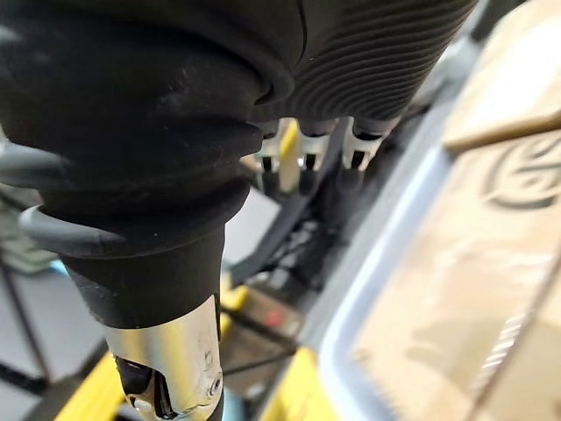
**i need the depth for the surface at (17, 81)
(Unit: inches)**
1.5 in

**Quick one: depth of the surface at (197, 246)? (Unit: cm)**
6.4 cm

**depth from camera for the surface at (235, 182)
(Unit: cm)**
6.7 cm

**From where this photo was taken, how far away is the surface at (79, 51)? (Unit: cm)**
3.8 cm

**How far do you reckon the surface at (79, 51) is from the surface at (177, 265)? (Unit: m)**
0.043 m

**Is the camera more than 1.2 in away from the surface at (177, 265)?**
yep

